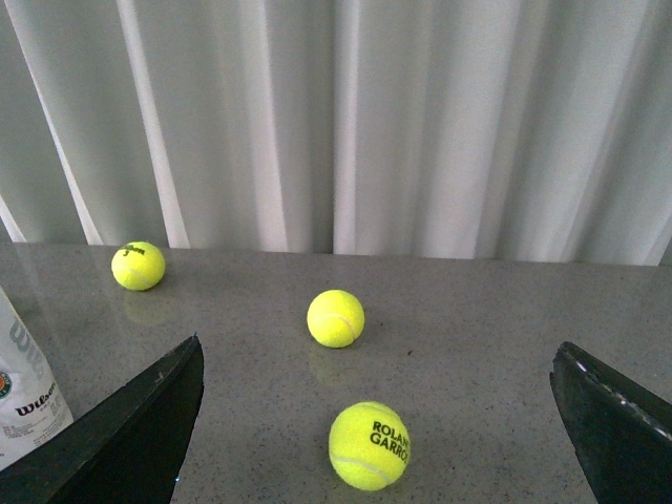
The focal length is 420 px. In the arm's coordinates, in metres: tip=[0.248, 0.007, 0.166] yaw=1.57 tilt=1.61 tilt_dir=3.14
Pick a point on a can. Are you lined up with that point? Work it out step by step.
Can: pixel (21, 390)
Spot straight below the gripper: below the picture
Offset right in the picture ~ -0.246 m
Offset up in the picture ~ 0.146 m
Picture right, in the arm's axes = (cos(yaw), sin(yaw)) = (cos(1.57), sin(1.57)) = (0.001, 1.000)
Picture up, in the arm's axes = (-sin(yaw), cos(yaw)) = (-1.000, 0.001)
Move = offset right * picture right + offset up * picture up = -0.246 * (0.001, 1.000) + 0.146 * (-1.000, 0.001) = (-0.146, -0.246) m
Target = tip + move = (0.248, 0.007) + (-0.146, -0.246) = (0.102, -0.239) m
Distance to move = sqrt((-0.146)**2 + (-0.246)**2) = 0.286 m
Lined up (within 0.02 m)? 0.286 >= 0.02, so no
